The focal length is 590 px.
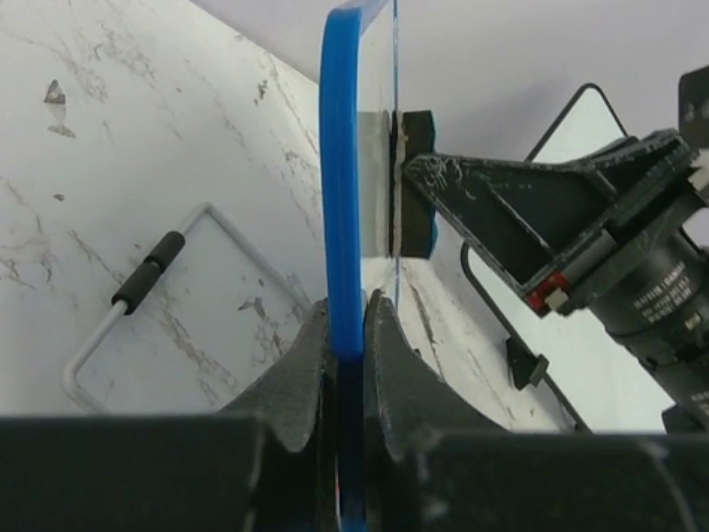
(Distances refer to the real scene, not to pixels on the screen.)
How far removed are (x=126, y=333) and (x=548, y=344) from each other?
1.452 ft

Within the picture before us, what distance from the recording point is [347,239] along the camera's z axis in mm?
100

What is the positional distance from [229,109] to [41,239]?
192mm

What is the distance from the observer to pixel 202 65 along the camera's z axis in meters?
0.393

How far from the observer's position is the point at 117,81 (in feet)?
1.032

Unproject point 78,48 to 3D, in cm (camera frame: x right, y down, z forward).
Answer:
(-14.5, -11.4, 30.1)

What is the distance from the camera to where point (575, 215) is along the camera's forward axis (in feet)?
0.869

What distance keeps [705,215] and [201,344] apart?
33.24 inches

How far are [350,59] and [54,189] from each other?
0.657 ft

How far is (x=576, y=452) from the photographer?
3.4 centimetres

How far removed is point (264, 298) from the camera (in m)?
0.330

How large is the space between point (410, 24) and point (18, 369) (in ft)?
1.426

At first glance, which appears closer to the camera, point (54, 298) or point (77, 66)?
point (54, 298)

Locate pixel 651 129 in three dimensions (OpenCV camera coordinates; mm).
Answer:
(440, -203, 852)

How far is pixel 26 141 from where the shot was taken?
248 mm

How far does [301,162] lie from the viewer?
0.442 metres

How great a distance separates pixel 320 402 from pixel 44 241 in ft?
0.630

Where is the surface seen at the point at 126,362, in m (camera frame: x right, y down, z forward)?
(-0.092, 0.039, 0.239)

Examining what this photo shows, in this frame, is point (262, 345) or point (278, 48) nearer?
point (262, 345)

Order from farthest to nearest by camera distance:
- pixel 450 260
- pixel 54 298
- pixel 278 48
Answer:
pixel 450 260 → pixel 278 48 → pixel 54 298

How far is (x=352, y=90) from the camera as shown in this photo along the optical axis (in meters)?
0.093

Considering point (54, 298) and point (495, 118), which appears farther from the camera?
point (495, 118)

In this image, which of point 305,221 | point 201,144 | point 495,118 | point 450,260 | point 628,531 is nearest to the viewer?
point 628,531
